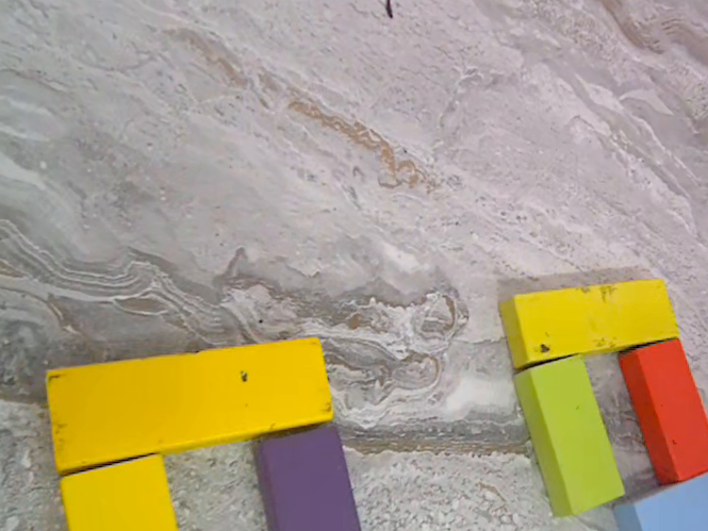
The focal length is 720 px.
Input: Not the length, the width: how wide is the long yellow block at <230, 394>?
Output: Somewhere near 3.0 cm.
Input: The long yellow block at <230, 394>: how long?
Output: 8.9 cm or so.
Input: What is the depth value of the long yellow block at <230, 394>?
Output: Looks like 24.6 cm.
